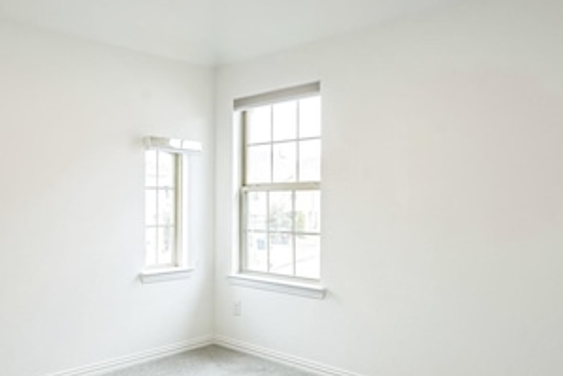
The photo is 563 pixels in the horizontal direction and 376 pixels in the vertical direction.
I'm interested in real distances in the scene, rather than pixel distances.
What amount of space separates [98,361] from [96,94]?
184 cm

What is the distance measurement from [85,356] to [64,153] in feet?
4.51

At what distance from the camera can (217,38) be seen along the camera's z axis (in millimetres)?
4324

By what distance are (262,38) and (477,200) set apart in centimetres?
188

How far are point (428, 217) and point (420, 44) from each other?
1033 millimetres

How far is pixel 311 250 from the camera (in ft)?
13.7

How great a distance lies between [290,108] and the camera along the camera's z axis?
171 inches

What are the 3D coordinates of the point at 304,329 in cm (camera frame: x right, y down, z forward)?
(14, 100, 406)

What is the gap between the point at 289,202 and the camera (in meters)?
4.33

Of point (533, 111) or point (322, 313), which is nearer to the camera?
point (533, 111)

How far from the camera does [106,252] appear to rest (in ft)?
12.7

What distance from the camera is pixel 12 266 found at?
3.34m

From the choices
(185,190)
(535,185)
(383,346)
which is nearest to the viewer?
(535,185)

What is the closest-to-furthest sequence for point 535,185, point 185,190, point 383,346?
point 535,185 → point 383,346 → point 185,190

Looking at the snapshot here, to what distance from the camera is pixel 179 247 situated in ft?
14.7

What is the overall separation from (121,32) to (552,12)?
2.58 meters

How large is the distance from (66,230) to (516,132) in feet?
8.99

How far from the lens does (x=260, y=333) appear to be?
14.2 feet

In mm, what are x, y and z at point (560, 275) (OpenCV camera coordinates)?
(1367, 438, 3038)

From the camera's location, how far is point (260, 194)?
4516mm

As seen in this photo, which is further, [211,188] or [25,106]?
[211,188]

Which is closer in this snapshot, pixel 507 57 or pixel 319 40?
pixel 507 57

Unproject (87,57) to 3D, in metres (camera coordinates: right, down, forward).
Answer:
(-1.33, -0.89, 3.77)
